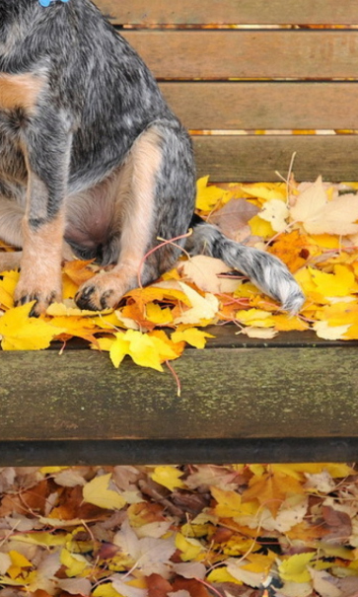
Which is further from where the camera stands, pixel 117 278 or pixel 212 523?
pixel 212 523

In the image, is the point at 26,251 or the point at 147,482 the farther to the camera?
the point at 147,482

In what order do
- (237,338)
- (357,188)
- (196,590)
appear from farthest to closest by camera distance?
(357,188)
(196,590)
(237,338)

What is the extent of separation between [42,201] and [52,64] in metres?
0.33

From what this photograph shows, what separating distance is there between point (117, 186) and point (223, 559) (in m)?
0.98

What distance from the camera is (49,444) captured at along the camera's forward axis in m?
2.13

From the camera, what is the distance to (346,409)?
81.7 inches

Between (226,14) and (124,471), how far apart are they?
1359 mm

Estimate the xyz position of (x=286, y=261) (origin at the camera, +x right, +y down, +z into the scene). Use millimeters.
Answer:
(267, -95, 2625)

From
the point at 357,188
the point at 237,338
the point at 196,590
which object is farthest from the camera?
the point at 357,188

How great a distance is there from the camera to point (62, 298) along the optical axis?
233 centimetres

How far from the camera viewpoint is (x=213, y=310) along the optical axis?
221 centimetres

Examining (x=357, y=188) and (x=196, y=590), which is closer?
(x=196, y=590)

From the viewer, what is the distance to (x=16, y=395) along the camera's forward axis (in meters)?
1.99

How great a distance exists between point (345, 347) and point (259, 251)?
459 millimetres

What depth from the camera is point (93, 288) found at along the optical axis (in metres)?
2.28

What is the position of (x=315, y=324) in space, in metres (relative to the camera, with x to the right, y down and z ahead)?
(0.28, 0.05, 2.18)

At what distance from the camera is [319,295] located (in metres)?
2.37

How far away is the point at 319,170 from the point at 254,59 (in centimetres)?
40

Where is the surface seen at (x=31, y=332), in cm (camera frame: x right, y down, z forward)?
(-29, 7, 203)

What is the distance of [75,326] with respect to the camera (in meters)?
2.10

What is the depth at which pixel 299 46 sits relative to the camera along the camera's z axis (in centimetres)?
308

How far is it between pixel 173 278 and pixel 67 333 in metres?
0.48
